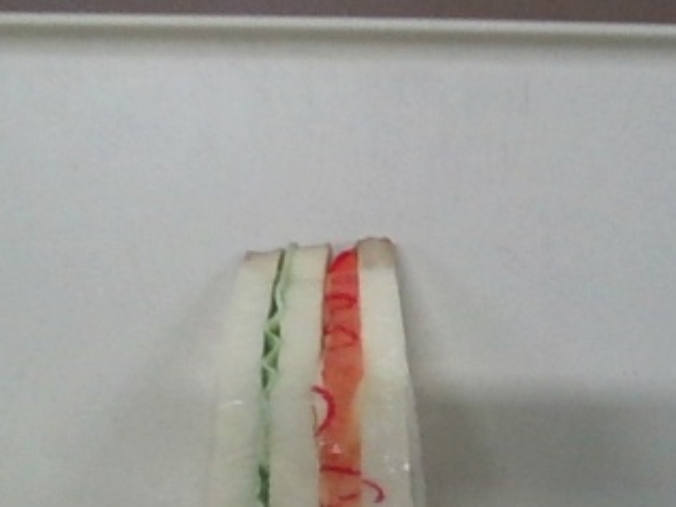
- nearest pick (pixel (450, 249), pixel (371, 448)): pixel (371, 448)
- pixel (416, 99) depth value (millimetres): 259
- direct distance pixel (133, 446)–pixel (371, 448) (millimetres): 93
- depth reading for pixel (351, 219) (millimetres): 260
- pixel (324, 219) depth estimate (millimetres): 260
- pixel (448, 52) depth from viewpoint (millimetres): 259
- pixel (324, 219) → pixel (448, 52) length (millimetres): 64
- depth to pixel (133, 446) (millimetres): 262
